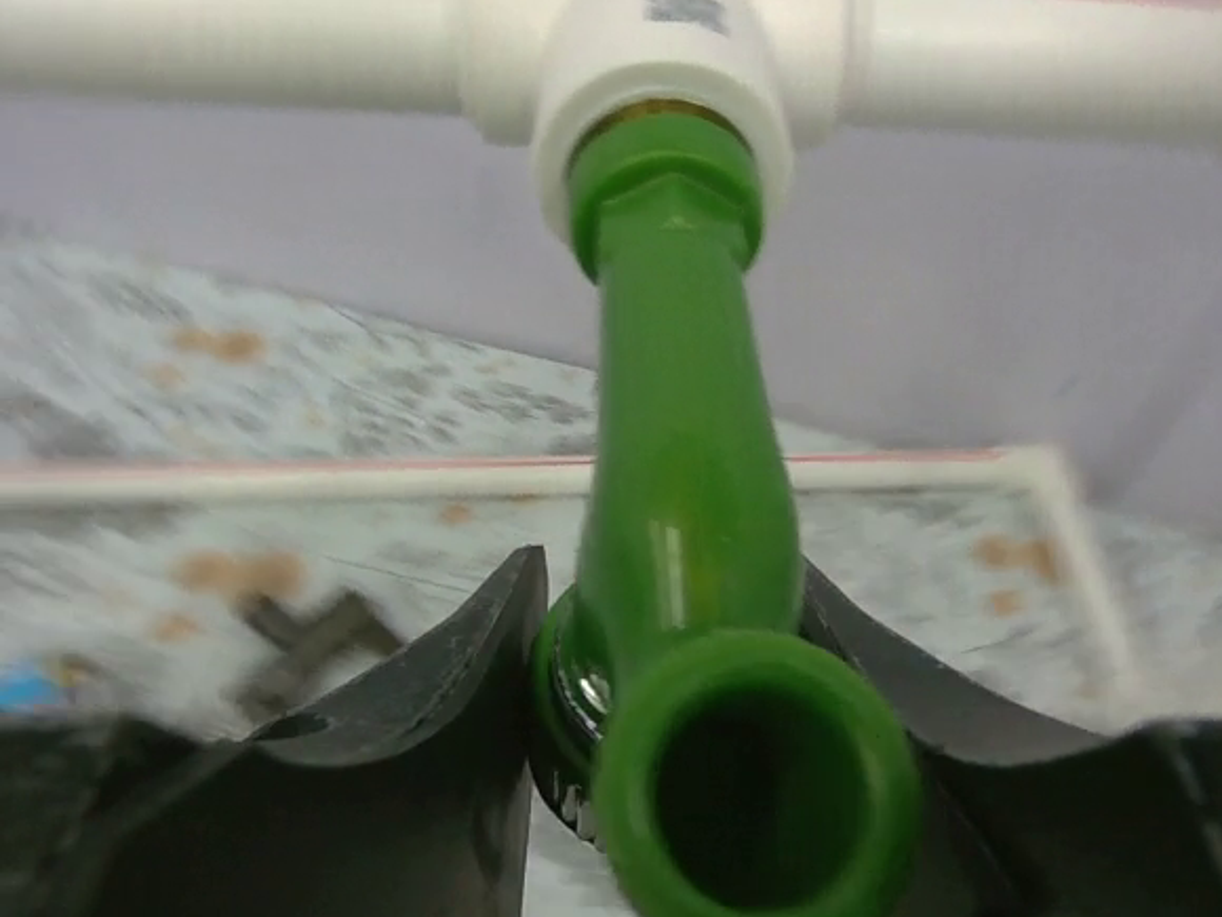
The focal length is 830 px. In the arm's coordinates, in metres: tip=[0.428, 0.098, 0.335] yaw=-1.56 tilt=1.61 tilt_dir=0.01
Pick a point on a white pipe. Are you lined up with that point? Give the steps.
White pipe: at (953, 55)
Spot straight below the gripper: (658, 568)
Offset right in the picture ≈ 0.047 m
Offset up in the picture ≈ 0.054 m
Picture right, in the arm's axes = (cos(yaw), sin(yaw)) = (cos(-1.56), sin(-1.56)) = (0.011, -1.000)
Picture up, in the arm's axes = (-sin(yaw), cos(yaw)) = (1.000, 0.011)
Move = offset right × picture right + offset up × picture up = 0.047 × (0.011, -1.000) + 0.054 × (1.000, 0.011) = (0.055, -0.046) m
Target = tip + move = (0.428, 0.098) + (0.055, -0.046) = (0.483, 0.052) m
Distance to move = √(0.055² + (-0.046)²) = 0.072 m
Lined up (within 0.02 m)? 0.072 ≥ 0.02, so no
